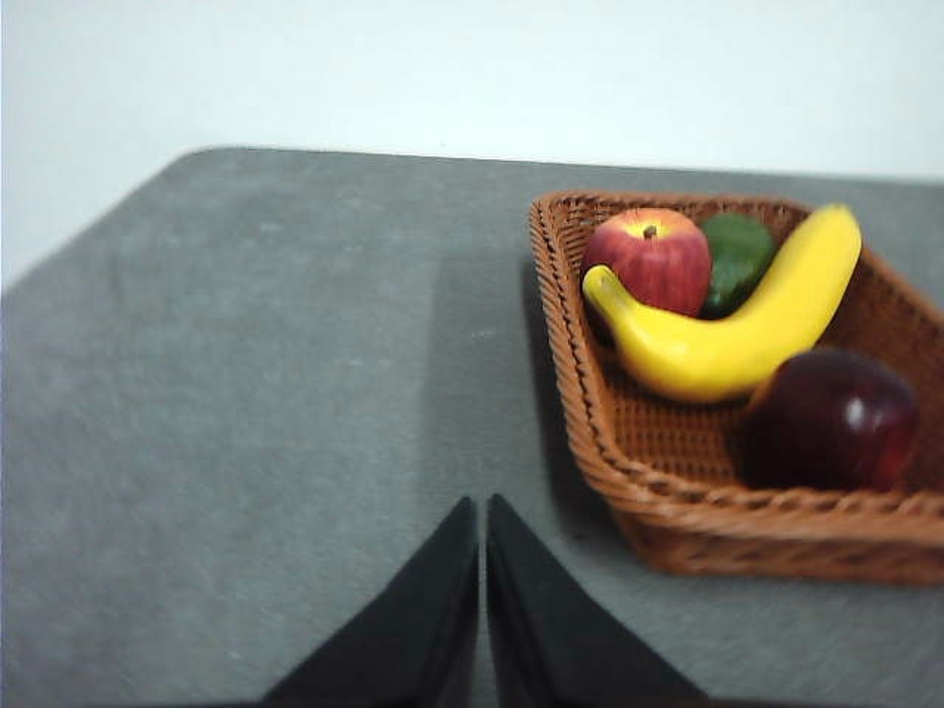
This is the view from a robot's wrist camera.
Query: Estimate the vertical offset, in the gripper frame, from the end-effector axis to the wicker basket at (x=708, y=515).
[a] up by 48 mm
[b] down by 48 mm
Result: b
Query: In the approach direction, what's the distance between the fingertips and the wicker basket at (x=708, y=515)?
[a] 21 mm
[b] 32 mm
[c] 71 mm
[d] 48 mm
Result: c
